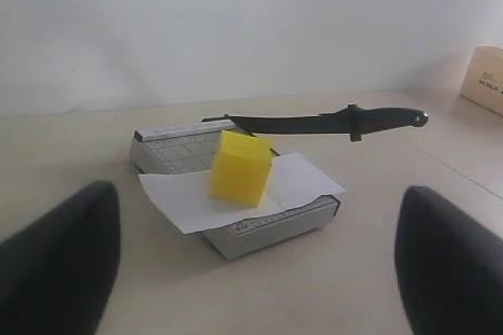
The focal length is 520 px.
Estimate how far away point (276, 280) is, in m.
0.564
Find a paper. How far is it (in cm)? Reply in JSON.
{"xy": [296, 183], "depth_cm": 69.0}
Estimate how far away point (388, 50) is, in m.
1.219
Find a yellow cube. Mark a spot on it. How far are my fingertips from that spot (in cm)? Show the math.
Where the fingertips would meet: pixel (260, 221), depth ≈ 12.1 cm
Yellow cube: pixel (241, 166), depth ≈ 59.3 cm
Ahead = object depth − fingertip depth = 59.3 − 12.1 = 47.2 cm
Right of the fingertips ≈ -2.3 cm
Down from the fingertips ≈ 4.7 cm
Distance = √(ahead² + right² + down²) = √(47.2² + (-2.3)² + 4.7²) = 47.5 cm
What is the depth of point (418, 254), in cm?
10.8
